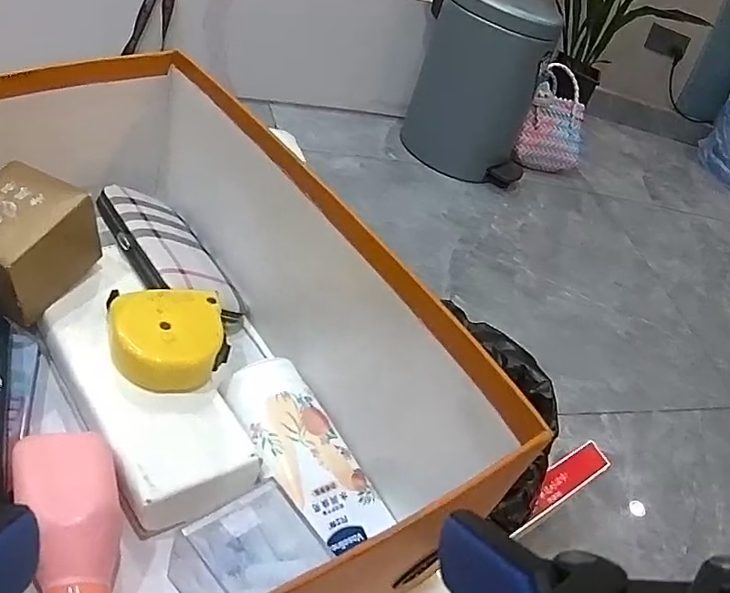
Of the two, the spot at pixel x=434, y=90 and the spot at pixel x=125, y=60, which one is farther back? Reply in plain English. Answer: I'd go with the spot at pixel x=434, y=90.
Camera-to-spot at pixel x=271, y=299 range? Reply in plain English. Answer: I'd estimate 34.4 cm.
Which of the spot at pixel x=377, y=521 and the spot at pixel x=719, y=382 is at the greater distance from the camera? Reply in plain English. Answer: I'd go with the spot at pixel x=719, y=382.
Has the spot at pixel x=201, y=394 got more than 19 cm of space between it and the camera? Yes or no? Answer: yes
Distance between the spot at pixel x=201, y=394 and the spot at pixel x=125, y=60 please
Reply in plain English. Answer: Roughly 18.5 cm in a straight line.
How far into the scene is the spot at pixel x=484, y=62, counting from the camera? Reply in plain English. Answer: Roughly 125.6 cm from the viewpoint.
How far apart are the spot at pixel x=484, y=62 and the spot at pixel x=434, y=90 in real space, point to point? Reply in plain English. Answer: Just about 13.8 cm.
